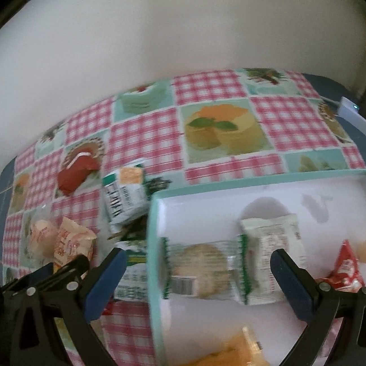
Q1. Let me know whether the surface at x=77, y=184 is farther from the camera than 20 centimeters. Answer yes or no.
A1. yes

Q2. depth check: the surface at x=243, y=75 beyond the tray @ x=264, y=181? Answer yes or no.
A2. yes

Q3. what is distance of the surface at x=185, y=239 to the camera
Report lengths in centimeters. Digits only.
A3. 16.8

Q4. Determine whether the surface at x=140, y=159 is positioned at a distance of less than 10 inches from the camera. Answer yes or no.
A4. yes

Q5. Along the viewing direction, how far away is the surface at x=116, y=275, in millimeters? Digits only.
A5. 84

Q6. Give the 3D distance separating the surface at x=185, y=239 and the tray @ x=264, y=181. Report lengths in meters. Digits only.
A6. 0.101

